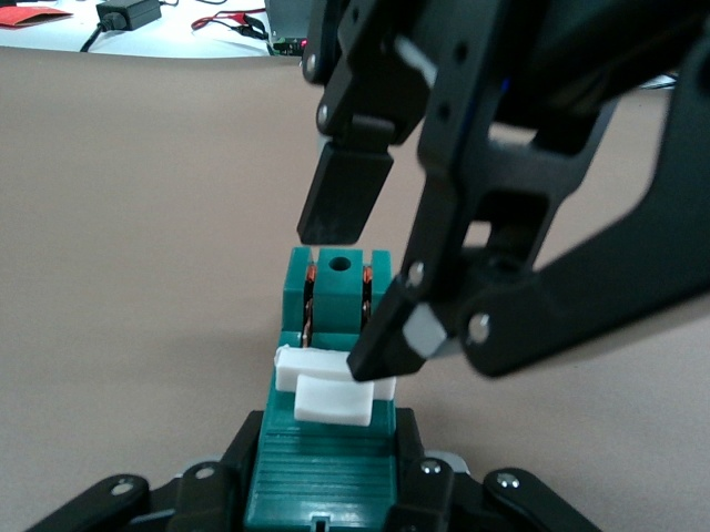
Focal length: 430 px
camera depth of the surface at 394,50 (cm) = 11.4
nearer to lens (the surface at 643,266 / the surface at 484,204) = surface at 643,266
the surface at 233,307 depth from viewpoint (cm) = 21.1
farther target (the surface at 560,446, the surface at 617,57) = surface at 560,446
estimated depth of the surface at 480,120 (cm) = 8.0
